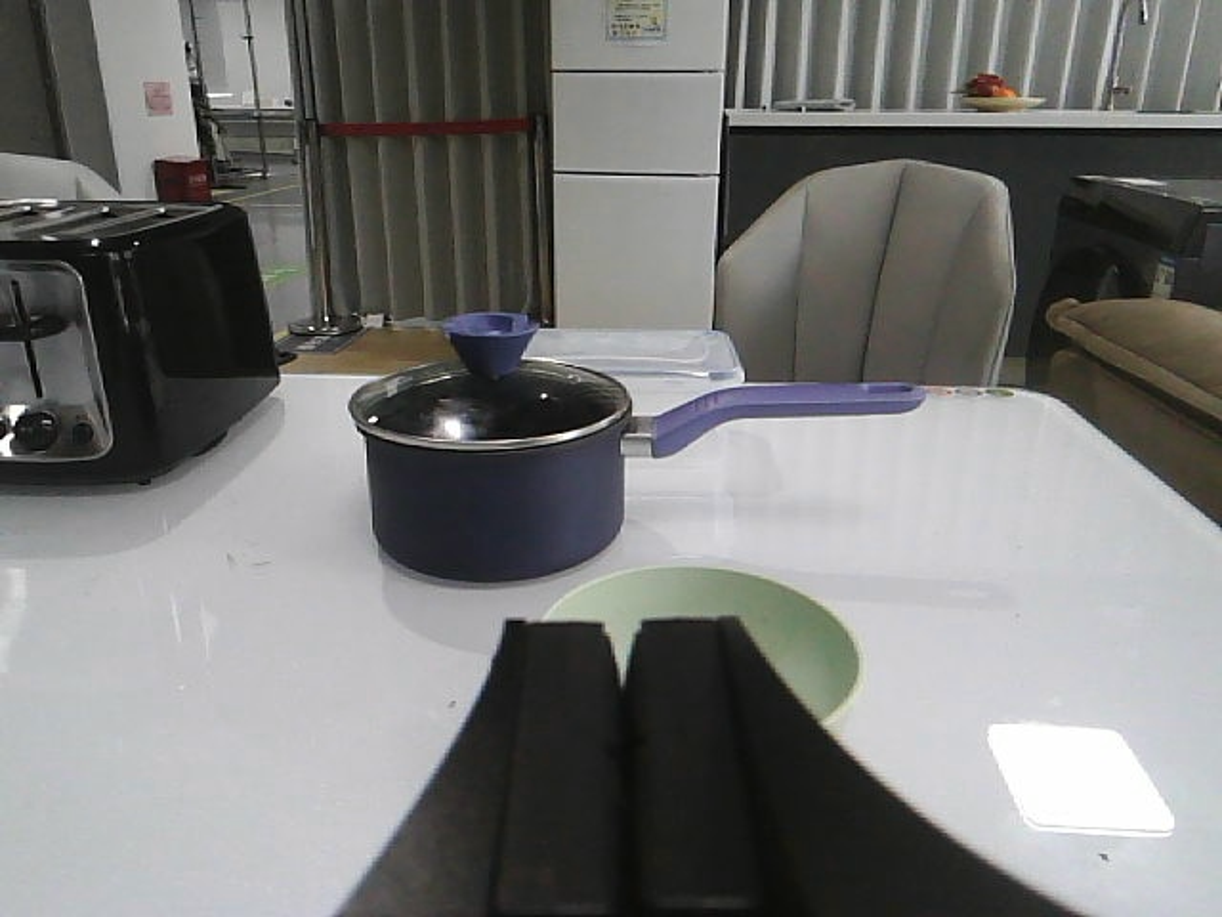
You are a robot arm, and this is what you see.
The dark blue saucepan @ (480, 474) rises 100 mm from the table.
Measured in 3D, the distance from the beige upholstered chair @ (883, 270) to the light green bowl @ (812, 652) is 1267 mm.
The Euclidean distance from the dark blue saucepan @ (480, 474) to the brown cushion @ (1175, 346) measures 1290 mm.
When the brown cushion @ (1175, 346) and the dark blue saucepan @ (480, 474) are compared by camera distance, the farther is the brown cushion.
